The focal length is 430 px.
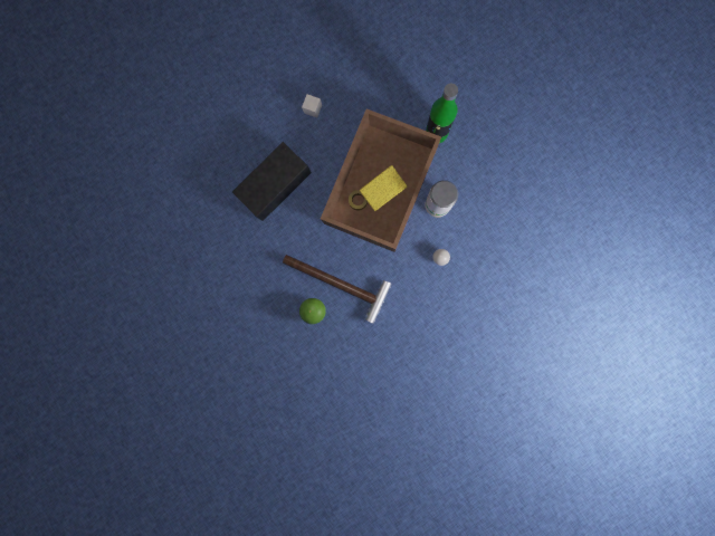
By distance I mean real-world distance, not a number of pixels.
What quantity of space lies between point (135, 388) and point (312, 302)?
0.528 metres

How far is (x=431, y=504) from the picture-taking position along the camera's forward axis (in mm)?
1066

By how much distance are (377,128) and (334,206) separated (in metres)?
0.237

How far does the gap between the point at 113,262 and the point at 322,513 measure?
853mm

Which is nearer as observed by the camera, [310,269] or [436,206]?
[436,206]

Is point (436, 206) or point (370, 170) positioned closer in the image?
point (436, 206)

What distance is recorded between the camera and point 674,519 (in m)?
1.033

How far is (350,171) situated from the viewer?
44.71 inches

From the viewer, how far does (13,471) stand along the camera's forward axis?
1.128 m

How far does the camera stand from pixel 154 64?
1191 millimetres

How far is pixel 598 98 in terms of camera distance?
1.117 metres

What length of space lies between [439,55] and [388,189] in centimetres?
41.0

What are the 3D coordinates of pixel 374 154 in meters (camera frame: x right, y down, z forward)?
(0.046, -0.300, 1.135)

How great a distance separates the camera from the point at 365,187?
1.066 m

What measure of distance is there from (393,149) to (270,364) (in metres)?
0.650

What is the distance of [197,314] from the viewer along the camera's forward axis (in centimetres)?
113.3

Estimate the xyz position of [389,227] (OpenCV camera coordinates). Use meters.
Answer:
(0.083, -0.106, 1.119)

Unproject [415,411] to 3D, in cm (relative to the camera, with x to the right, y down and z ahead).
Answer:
(14.5, 36.3, 108.4)

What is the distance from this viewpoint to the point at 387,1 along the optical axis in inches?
45.97

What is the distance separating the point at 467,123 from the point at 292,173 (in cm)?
48.0
